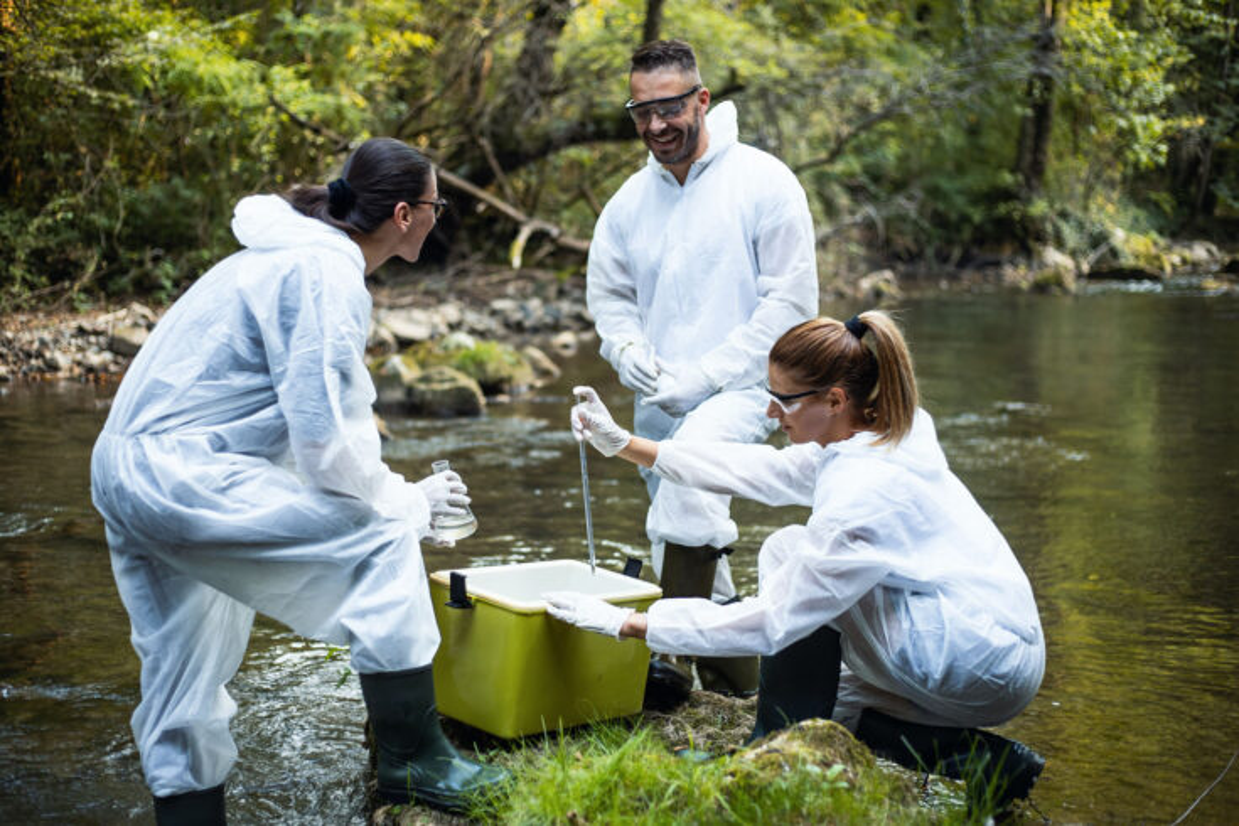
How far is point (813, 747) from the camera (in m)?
2.701
